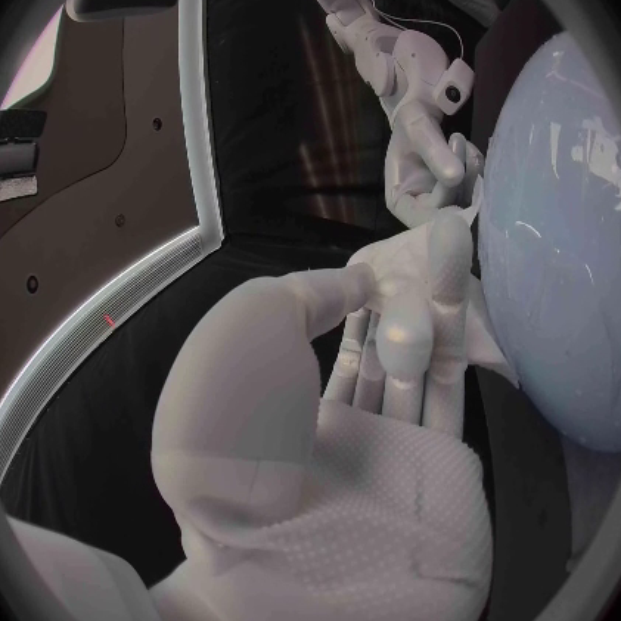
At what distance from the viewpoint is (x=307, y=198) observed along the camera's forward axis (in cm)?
112.8

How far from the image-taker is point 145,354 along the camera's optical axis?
2.700 ft

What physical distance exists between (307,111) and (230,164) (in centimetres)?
64.8

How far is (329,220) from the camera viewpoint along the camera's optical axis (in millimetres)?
1140

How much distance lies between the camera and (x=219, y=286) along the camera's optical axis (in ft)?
3.833

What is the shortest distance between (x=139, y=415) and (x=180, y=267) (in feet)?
3.152

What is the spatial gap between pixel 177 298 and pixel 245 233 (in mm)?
646

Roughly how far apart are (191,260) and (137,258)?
1.387 feet

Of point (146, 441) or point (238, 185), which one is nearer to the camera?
point (146, 441)

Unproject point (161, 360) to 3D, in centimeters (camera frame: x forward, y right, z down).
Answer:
(79.4, -71.0, 19.3)

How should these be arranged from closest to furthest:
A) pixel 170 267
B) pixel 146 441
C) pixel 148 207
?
pixel 146 441 < pixel 148 207 < pixel 170 267

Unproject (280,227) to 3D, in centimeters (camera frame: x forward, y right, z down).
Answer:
(131.7, -20.0, -45.0)

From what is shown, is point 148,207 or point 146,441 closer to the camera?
point 146,441

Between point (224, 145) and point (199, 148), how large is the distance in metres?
0.177

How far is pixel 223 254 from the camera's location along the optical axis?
1496 mm

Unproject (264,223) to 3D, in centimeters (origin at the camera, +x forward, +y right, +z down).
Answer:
(135.5, -32.4, -49.5)

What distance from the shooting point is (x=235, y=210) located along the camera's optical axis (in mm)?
1407

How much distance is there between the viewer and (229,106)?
99.1 centimetres

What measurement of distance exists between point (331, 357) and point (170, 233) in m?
1.246

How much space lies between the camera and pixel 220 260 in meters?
1.426

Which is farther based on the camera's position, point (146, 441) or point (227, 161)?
point (227, 161)

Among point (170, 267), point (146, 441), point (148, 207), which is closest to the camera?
point (146, 441)

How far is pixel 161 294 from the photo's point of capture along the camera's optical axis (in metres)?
1.203
